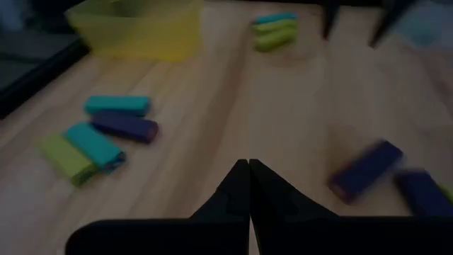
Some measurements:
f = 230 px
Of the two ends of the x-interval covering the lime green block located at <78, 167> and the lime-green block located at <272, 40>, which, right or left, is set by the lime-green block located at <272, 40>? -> Right
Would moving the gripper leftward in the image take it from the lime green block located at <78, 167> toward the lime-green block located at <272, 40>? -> No
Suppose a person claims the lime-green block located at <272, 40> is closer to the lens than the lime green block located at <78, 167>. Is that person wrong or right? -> Wrong
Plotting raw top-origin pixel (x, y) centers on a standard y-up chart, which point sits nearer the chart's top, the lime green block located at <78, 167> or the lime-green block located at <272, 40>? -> The lime green block
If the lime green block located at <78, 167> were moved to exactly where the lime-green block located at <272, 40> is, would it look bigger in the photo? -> No
